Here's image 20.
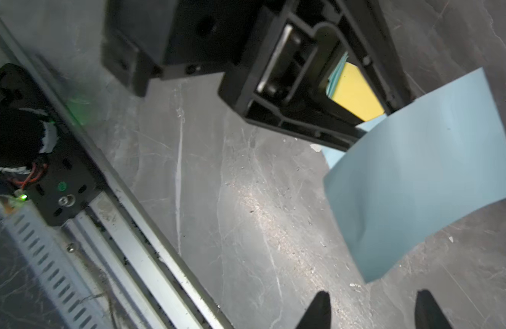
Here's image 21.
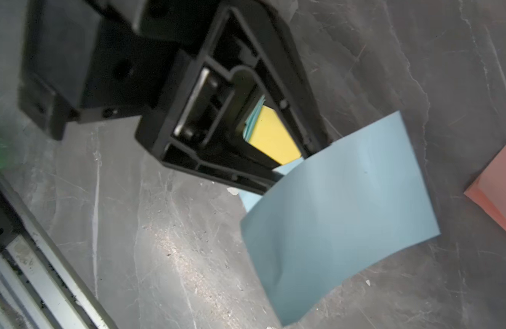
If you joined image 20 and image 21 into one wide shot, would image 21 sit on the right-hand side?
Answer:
yes
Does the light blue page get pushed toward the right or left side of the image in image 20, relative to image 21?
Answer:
right
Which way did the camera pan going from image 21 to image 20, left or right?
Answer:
left
